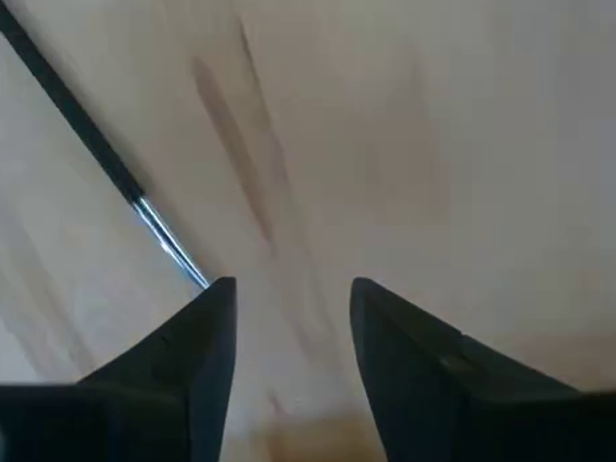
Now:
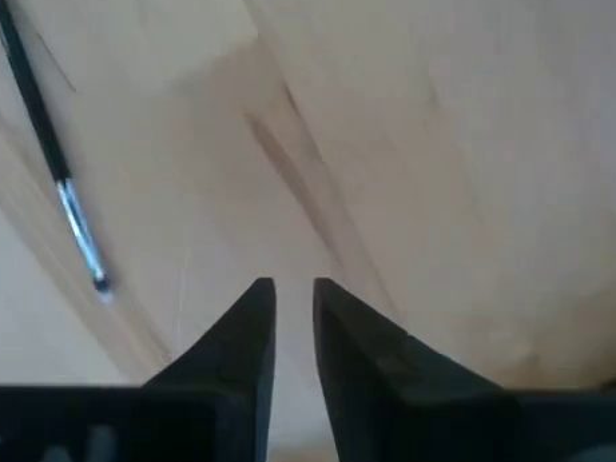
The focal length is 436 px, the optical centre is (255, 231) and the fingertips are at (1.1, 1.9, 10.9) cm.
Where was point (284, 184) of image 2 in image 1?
[225, 152]
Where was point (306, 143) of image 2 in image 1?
[257, 107]
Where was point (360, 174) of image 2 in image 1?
[310, 157]
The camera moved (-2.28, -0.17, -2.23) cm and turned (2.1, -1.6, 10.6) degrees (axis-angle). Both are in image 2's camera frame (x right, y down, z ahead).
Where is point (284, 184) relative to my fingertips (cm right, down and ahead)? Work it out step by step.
Match in image 1: (225, 152)
Lens distortion: small
Without the rotation = (225, 152) rotated by (-2.1, 1.6, -10.6) degrees = (225, 174)
Shift in x = 225 - 284 = -59 px
Pixels from centre = 225 - 255 = -30 px
Depth = (focal length × move right - pixels from centre × move ahead) / shift = (436 × (-2.28) - (-30) × (-2.23)) / (-59) = (-994.08 - 66.9) / (-59) = -1060.98 / (-59) = 18.0 cm
Right of the camera = (x - centre x) × depth / focal length = (284 - 255) × 18.0 / 436 = 1.2 cm
Down from the camera = (y - centre y) × depth / focal length = (184 - 231) × 18.0 / 436 = -1.9 cm
From the fingertips = (right, down, depth) - fingertips = (1.2, -1.9, 18.0) - (1.1, 1.9, 10.9) = (0.1, -3.8, 7.1) cm
Between the fingers? no
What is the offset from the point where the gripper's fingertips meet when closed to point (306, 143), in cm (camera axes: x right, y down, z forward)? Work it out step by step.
Match in image 1: (257, 107)
Lens distortion: small
Without the rotation = (257, 107) rotated by (-2.1, 1.6, -10.6) degrees = (248, 125)
Shift in x = 248 - 306 = -58 px
Pixels from centre = 248 - 255 = -7 px
Depth = (focal length × move right - pixels from centre × move ahead) / shift = (436 × (-2.28) - (-7) × (-2.23)) / (-58) = (-994.08 - 15.61) / (-58) = -1009.69 / (-58) = 17.4 cm
Right of the camera = (x - centre x) × depth / focal length = (306 - 255) × 17.4 / 436 = 2.0 cm
Down from the camera = (y - centre y) × depth / focal length = (143 - 231) × 17.4 / 436 = -3.5 cm
From the fingertips = (right, down, depth) - fingertips = (2.0, -3.5, 17.4) - (1.1, 1.9, 10.9) = (0.9, -5.4, 6.5) cm
Between the fingers? no
